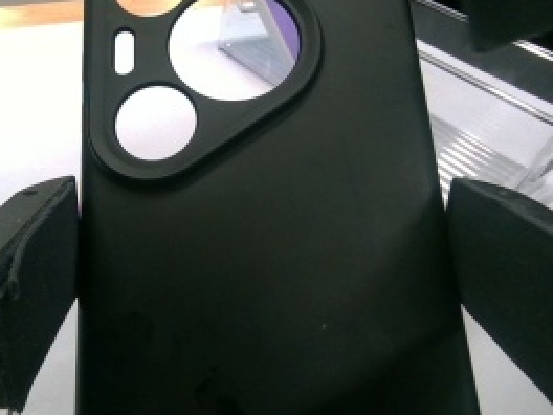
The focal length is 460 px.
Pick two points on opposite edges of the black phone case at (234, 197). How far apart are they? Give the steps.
Physical size: about 6.7 cm
Opposite edges: (82, 197), (438, 197)
Size in the image = 438 - 82 = 356 px
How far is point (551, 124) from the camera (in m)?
0.22
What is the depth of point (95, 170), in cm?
8.8
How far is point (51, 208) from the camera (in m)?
0.08
